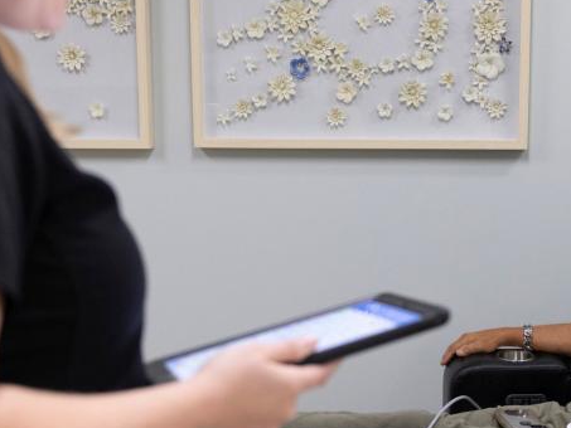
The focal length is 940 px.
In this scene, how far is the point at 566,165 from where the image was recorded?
9.40 ft

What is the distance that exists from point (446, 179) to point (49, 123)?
228 centimetres

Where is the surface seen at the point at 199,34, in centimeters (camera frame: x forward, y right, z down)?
(298, -26, -56)

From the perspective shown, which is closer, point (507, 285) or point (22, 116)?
point (22, 116)

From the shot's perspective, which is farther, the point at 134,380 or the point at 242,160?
the point at 242,160

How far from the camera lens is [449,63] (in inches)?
113

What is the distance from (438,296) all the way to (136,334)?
2.27m

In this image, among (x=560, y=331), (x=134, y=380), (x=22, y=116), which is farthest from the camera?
(x=560, y=331)

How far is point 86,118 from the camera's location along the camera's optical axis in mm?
3122

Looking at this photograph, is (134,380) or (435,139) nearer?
(134,380)

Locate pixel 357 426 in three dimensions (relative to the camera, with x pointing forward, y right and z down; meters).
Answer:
(2.32, 0.18, 0.52)

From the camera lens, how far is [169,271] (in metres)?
3.15

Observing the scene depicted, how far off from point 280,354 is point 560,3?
2333 millimetres

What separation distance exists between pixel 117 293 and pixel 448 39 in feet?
7.53

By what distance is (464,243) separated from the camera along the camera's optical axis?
295 centimetres

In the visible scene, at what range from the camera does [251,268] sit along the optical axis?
10.2 ft

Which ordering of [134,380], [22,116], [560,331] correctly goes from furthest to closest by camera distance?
[560,331]
[134,380]
[22,116]

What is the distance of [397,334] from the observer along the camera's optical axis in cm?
87

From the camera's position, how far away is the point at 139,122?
3.06 m

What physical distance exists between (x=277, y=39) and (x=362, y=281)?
2.66 feet

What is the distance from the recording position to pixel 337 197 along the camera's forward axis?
3.01 metres

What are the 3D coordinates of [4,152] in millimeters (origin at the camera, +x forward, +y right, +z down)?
(623, -178, -39)

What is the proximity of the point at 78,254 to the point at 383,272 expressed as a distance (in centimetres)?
237
